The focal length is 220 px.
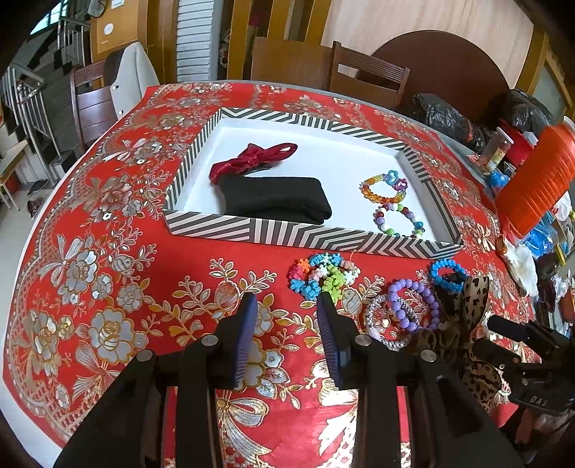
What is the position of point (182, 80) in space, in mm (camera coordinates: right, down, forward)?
(-550, -842, 828)

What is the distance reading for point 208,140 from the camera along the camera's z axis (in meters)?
0.267

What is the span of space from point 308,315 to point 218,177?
0.155m

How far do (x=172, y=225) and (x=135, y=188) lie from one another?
0.110 m

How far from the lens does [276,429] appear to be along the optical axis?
0.118 m

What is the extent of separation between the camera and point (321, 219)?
220 millimetres

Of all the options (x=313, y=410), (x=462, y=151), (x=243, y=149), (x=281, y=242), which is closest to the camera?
(x=313, y=410)

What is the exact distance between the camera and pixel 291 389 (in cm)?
13.8

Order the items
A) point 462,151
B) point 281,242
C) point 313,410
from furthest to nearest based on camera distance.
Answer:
point 462,151 > point 281,242 > point 313,410

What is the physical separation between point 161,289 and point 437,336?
0.247 metres

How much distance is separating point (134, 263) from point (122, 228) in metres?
0.052

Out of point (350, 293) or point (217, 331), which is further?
point (350, 293)

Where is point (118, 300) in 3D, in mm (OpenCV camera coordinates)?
(-151, 51, 148)

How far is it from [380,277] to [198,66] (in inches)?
47.49

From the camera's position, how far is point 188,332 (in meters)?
0.149

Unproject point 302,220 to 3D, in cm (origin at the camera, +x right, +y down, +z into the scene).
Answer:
(1.4, -2.1, 21.8)

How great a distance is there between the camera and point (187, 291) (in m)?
0.169

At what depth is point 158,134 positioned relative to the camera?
298mm

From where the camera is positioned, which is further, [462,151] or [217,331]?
[462,151]

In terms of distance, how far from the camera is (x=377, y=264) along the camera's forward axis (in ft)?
0.709

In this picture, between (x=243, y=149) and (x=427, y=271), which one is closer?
(x=427, y=271)

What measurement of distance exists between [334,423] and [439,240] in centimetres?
25.3

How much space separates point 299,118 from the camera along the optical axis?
1.024 feet
